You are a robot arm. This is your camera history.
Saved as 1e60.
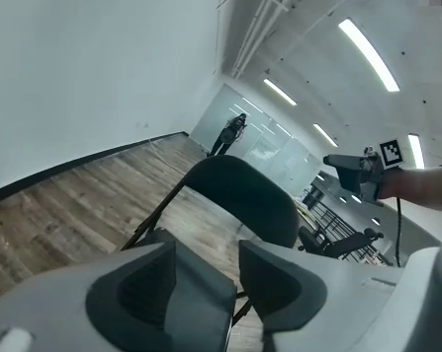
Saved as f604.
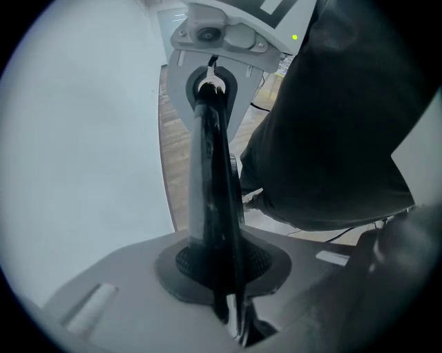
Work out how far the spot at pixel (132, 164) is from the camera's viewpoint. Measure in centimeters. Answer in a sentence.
The spot at pixel (132, 164) sits 56 centimetres from the camera.

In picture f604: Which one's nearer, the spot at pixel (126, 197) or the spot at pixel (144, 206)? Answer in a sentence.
Between the spot at pixel (126, 197) and the spot at pixel (144, 206), the one that comes first in depth is the spot at pixel (126, 197).

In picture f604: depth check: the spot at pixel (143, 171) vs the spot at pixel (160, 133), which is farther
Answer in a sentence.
Seen from the camera, of the spot at pixel (143, 171) and the spot at pixel (160, 133) the further one is the spot at pixel (160, 133).

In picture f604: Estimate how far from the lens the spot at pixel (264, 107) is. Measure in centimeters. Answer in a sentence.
From the lens, the spot at pixel (264, 107) is about 165 centimetres away.

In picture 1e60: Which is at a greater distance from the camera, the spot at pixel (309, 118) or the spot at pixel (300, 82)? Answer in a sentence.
Comparing the spot at pixel (300, 82) and the spot at pixel (309, 118), the more distant object is the spot at pixel (309, 118).

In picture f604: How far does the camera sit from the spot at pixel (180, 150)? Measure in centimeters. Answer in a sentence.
The depth at the spot at pixel (180, 150) is 120 centimetres.

